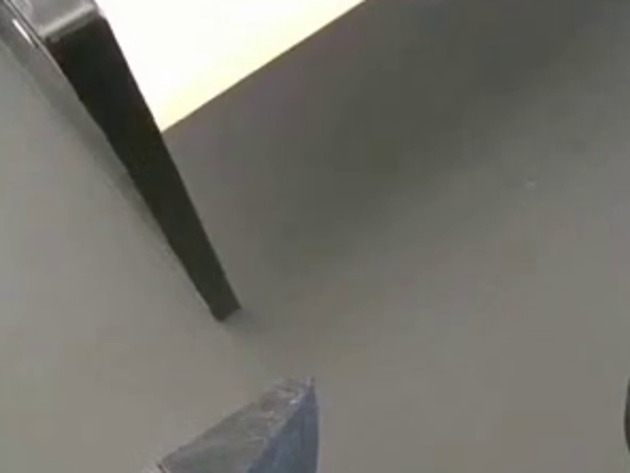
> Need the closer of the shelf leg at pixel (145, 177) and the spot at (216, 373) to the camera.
the shelf leg at pixel (145, 177)
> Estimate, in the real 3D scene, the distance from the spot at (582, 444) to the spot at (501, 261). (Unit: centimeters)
approximately 8.3 centimeters
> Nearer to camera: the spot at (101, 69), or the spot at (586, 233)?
the spot at (101, 69)
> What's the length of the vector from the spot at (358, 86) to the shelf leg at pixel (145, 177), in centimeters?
approximately 17.3 centimeters
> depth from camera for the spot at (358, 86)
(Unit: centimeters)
approximately 32.1 centimeters
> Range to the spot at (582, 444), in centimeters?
approximately 26.2 centimeters
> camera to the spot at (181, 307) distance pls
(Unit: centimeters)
approximately 28.8 centimeters
